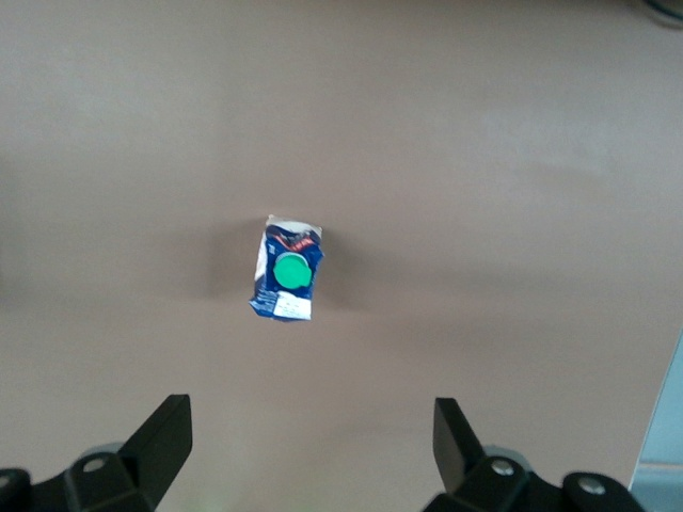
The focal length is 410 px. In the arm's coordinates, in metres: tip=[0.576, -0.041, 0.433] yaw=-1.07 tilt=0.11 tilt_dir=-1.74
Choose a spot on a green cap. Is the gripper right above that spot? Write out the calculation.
Green cap: at (292, 272)
Spot straight below the gripper: (309, 276)
Error right in the image ~ -0.015 m
Error up in the image ~ 0.004 m
Image right, in the arm's axes = (cos(yaw), sin(yaw)) = (cos(-1.07), sin(-1.07)) = (0.480, -0.877)
Image up, in the arm's axes = (-sin(yaw), cos(yaw)) = (0.877, 0.480)
Move = error right * image right + error up * image up = -0.015 * (0.480, -0.877) + 0.004 * (0.877, 0.480) = (-0.004, 0.015) m
New position = tip + move = (0.576, -0.041) + (-0.004, 0.015) = (0.572, -0.026) m
Distance to move = sqrt((-0.004)**2 + 0.015**2) = 0.016 m
Lined up (within 0.02 m)? 0.016 < 0.02, so yes
